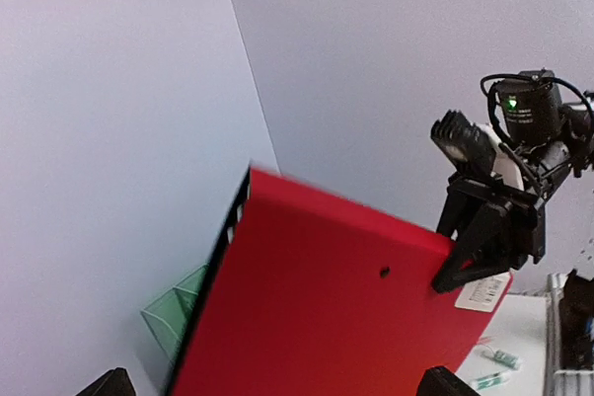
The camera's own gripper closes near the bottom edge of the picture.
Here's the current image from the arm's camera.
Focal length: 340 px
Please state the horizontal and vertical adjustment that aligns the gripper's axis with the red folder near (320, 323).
The gripper should go 0.030m right and 0.066m down.
